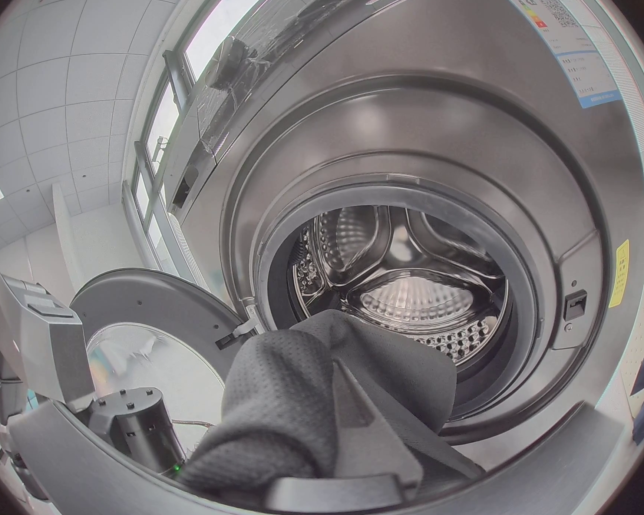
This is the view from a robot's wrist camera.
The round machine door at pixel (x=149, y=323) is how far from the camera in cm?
Around 22.1 cm
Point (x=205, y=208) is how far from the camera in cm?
Around 24.4 cm
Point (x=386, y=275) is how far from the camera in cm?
Around 47.8 cm
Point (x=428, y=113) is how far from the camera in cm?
Around 9.6 cm
